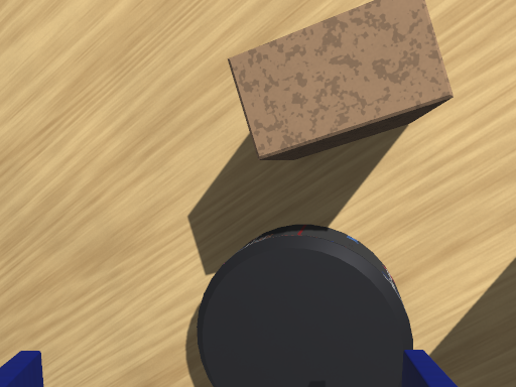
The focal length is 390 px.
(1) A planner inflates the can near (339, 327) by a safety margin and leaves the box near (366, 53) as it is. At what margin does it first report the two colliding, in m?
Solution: about 0.029 meters
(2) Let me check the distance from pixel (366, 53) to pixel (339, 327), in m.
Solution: about 0.096 meters
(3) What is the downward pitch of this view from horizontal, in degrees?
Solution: about 76 deg
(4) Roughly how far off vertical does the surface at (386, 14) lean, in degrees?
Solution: about 90 deg
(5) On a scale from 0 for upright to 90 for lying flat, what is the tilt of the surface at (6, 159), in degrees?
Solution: about 90 deg
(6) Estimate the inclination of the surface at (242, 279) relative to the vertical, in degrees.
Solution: about 90 deg
